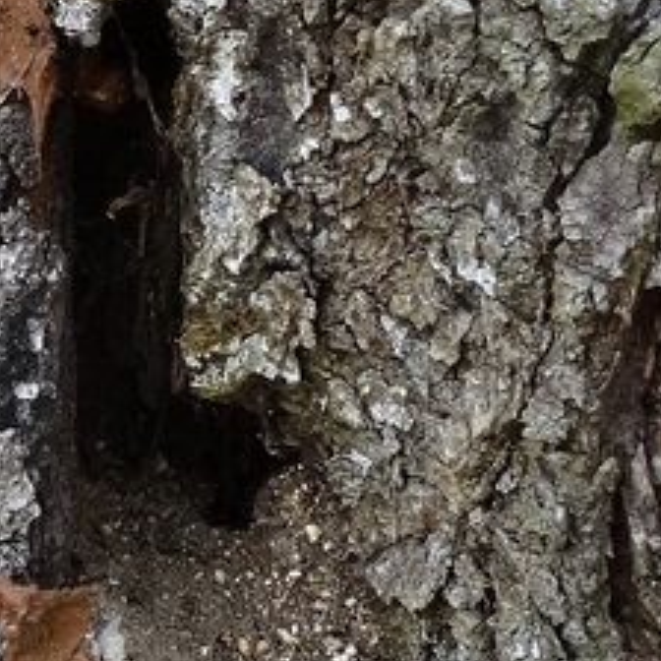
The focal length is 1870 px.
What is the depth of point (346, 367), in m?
0.330
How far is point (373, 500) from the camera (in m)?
0.335
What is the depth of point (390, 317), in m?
0.324
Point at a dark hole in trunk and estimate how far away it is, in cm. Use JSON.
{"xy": [140, 278], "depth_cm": 36.8}
